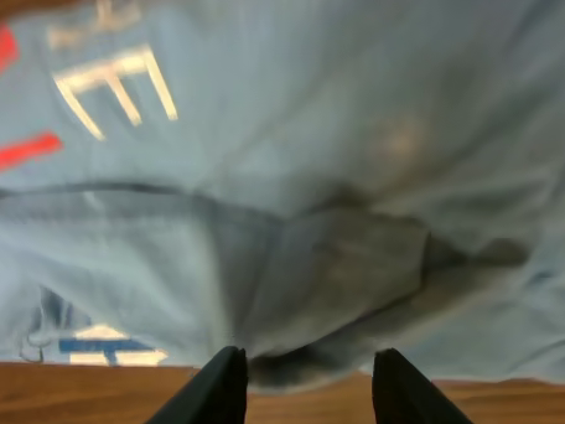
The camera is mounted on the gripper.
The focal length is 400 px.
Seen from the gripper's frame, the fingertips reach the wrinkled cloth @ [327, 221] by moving 0 inches to the right, 0 inches up and 3 inches forward.
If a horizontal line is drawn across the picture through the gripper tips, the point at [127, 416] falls below it.
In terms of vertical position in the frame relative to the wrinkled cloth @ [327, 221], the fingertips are further down.
